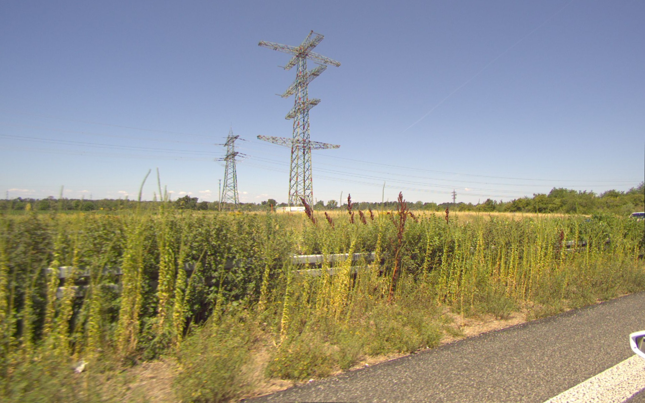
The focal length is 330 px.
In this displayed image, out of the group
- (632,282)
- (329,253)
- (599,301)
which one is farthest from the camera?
(632,282)

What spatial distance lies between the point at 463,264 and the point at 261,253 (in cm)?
314

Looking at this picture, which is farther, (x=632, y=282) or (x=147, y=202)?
(x=632, y=282)

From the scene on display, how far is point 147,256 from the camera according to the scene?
11.6 feet

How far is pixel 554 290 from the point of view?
5475 millimetres

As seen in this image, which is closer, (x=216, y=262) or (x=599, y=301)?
(x=216, y=262)

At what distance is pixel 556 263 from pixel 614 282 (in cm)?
101

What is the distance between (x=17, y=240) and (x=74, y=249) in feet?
1.48

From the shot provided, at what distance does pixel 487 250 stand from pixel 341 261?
3.46 metres

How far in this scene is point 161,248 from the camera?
3.42 m

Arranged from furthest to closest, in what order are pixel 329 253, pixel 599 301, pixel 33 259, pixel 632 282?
pixel 632 282
pixel 599 301
pixel 329 253
pixel 33 259

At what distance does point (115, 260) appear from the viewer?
3.51 m

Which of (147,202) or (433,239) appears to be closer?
(147,202)

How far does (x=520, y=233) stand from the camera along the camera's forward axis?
5659 millimetres

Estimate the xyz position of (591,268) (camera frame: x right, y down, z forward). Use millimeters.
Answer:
(5302, 1240, 6583)

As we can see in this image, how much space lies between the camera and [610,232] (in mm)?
8261

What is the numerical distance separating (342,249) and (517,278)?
12.2ft

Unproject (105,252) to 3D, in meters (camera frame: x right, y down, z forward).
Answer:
(-2.32, 0.49, 3.51)

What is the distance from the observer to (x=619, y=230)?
944 cm

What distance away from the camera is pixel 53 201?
123 inches

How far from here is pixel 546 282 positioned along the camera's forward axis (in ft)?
20.4

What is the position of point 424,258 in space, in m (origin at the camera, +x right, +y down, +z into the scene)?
(1.59, 0.84, 5.28)

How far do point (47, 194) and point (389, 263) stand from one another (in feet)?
14.5
